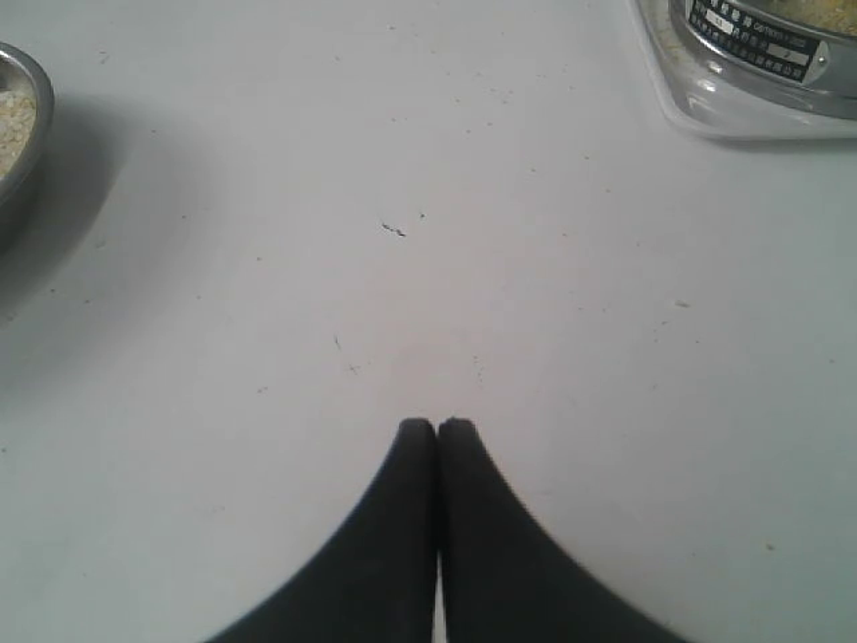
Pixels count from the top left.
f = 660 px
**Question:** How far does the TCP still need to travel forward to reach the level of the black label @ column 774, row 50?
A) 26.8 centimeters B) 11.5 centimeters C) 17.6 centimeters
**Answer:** A

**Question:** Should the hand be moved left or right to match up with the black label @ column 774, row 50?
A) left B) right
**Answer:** B

